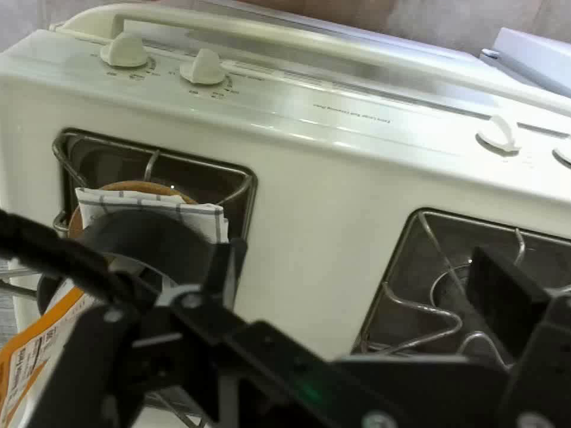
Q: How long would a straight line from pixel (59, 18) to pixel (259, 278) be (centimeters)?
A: Pixel (259, 278) lies at a distance from pixel (59, 18) of about 118.5 centimeters.
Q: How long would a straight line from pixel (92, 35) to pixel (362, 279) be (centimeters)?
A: Pixel (362, 279) lies at a distance from pixel (92, 35) of about 43.8 centimeters.
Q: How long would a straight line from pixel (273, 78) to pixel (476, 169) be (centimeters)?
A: Pixel (476, 169) lies at a distance from pixel (273, 78) of about 24.5 centimeters.
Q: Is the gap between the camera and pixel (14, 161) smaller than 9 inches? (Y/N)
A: N
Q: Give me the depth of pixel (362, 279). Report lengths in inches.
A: The camera sees pixel (362, 279) at a depth of 20.9 inches.
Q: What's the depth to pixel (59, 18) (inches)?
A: Along the camera's viewing axis, pixel (59, 18) is 50.4 inches out.
